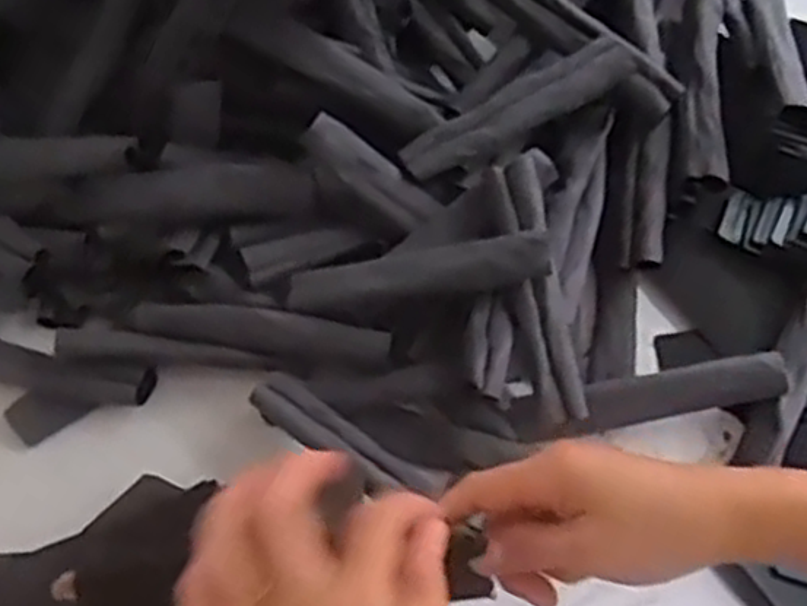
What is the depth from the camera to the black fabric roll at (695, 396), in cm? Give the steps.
Opposite edges: (588, 410), (786, 372)
Physical size parallel to the image plane ≈ 14.3 cm
Size in pixels = sqrt((786 - 588)^2 + (410 - 372)^2) = 202 px
Focal length ≈ 1000 px
Distance from the camera = focal length * physical size / size in pixels = 1000 * 14.3 / 202 = 70.8 cm
